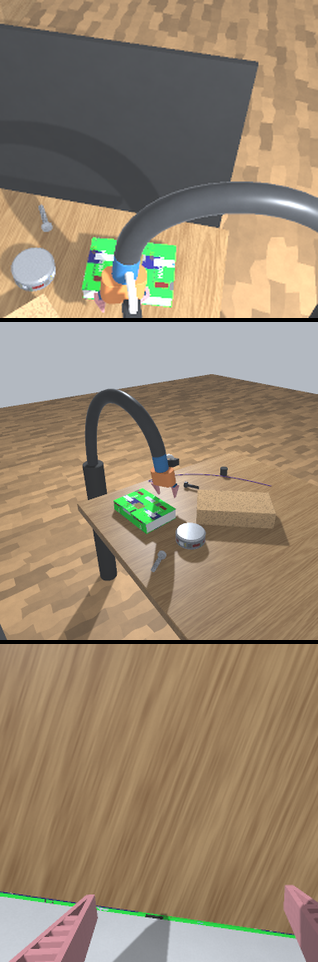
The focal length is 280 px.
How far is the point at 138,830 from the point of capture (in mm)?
127

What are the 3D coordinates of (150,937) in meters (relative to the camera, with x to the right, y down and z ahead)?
(-0.003, 0.055, 0.125)

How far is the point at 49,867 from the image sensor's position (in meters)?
0.129

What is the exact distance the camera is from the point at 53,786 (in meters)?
0.120

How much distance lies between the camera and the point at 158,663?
4.26 inches

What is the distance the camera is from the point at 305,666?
0.360ft

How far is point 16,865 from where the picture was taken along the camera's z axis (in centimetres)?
12.9

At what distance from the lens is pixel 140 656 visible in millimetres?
107

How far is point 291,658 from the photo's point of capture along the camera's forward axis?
0.357 feet

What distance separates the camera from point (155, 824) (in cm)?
12.6

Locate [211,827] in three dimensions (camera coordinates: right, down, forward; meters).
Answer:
(0.024, 0.011, 0.128)
